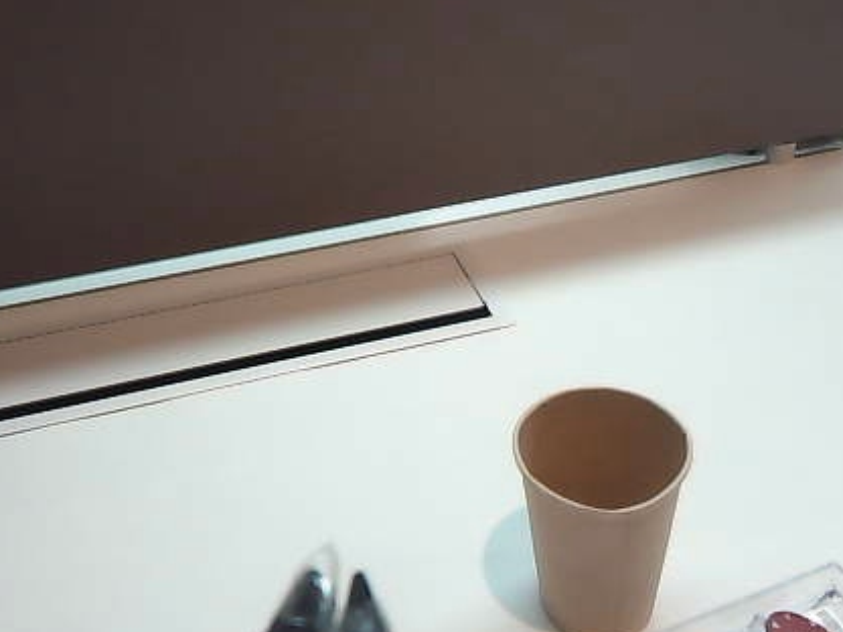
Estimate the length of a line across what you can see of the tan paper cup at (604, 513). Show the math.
Actual size: about 6.0 cm
Edge pixels: (532, 527), (675, 500)
Size in the image = sqrt((675 - 532)^2 + (527 - 500)^2) = 146 px
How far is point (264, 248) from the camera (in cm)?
73.6
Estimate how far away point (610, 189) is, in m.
0.788
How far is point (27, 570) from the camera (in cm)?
46.4
